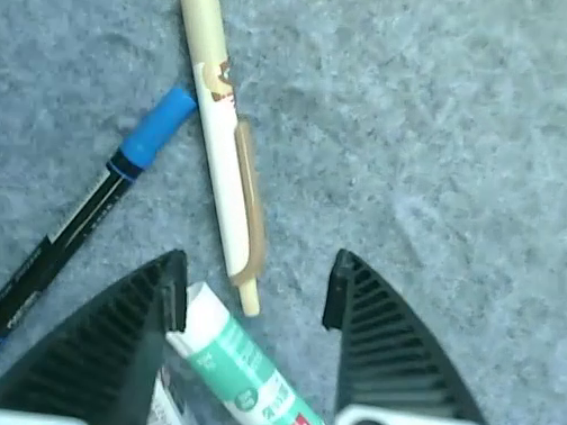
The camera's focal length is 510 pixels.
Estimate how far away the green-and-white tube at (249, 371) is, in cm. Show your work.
Actual size ≈ 1.9 cm
Edges: (217, 398), (267, 356)
Size in the image = √((267 - 217)² + (398 - 356)²) = 65 px
Depth = focal length × actual size / size in the image = 510 × 1.9 / 65 = 14.9 cm
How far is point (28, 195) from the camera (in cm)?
16.1
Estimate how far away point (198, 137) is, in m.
0.16
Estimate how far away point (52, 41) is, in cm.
15.6
